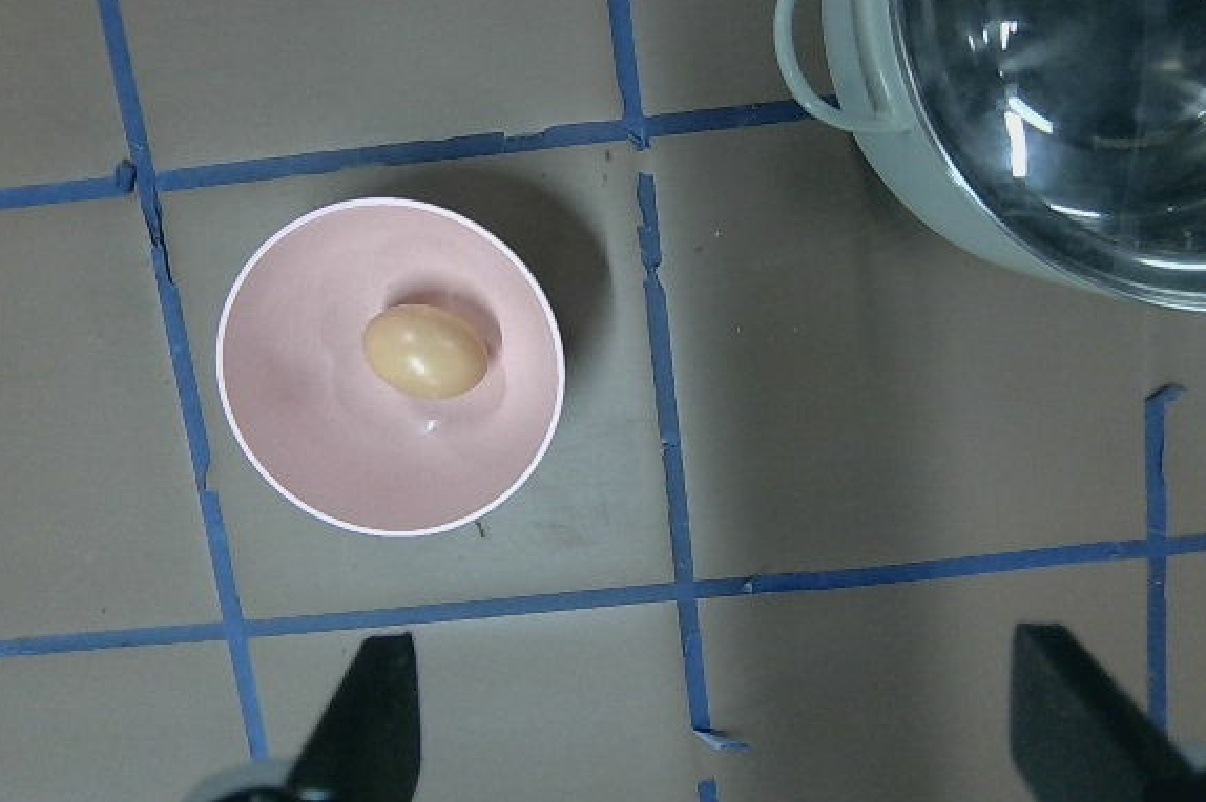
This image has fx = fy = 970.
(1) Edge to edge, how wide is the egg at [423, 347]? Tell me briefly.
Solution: That'd be about 2.2 inches.
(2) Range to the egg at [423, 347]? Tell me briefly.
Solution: The egg at [423, 347] sits about 17.7 inches away.
